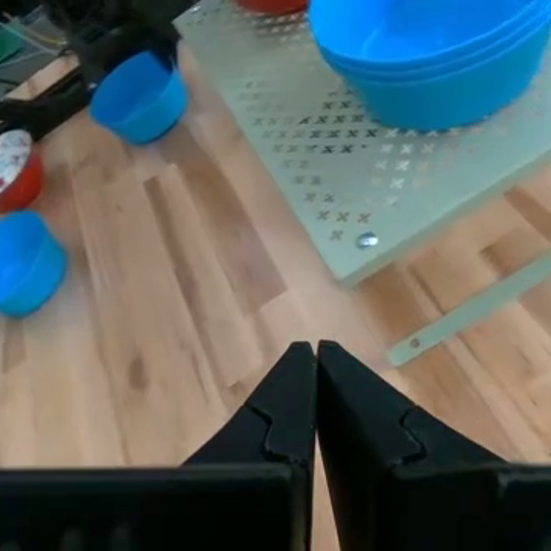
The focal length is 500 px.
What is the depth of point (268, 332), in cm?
40.5
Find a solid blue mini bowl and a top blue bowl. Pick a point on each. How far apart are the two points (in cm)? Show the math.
Solid blue mini bowl: pixel (443, 101), depth: about 22.6 cm
Top blue bowl: pixel (375, 32), depth: about 28.2 cm
Gap across the image: about 6.2 cm
Depth gap = 28.2 - 22.6 = 5.6 cm
Straight-line distance = sqrt(gap across the image^2 + depth gap^2) = sqrt(6.2^2 + 5.6^2) = 8.4 cm
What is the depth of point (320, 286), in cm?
40.5
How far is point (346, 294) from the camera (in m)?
0.39
